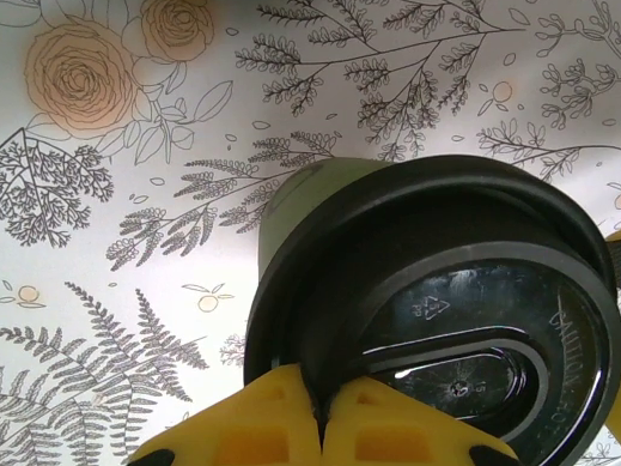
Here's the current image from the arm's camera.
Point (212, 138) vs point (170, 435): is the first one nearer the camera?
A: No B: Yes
A
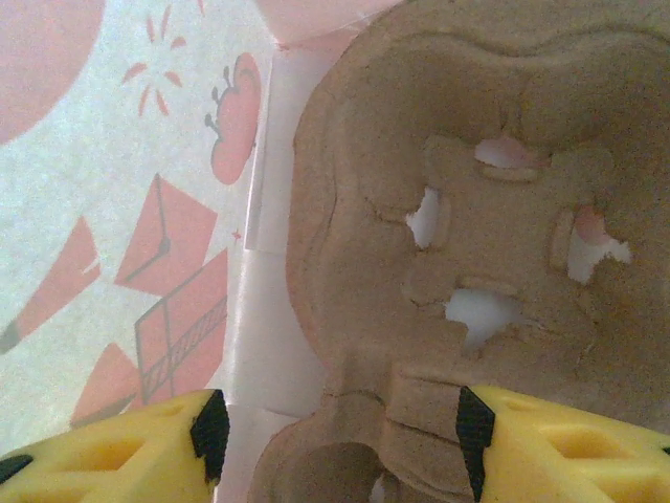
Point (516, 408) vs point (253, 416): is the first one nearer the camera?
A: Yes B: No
A
